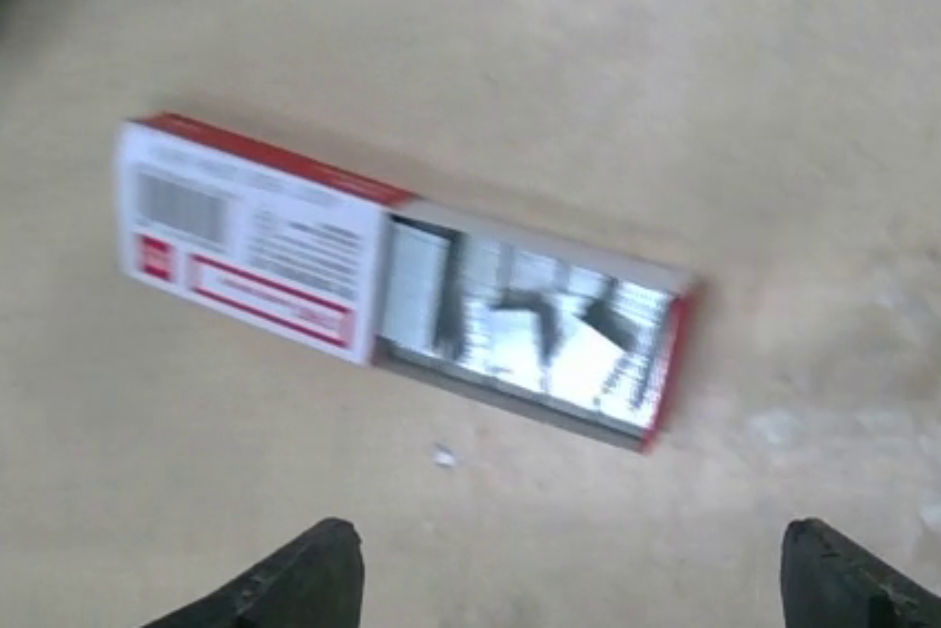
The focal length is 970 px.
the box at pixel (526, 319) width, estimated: 4 centimeters
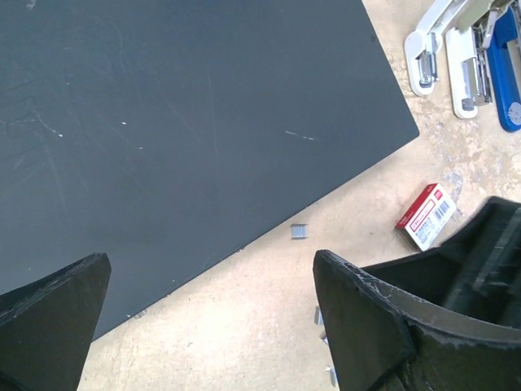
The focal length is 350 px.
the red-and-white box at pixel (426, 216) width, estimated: 4 centimeters
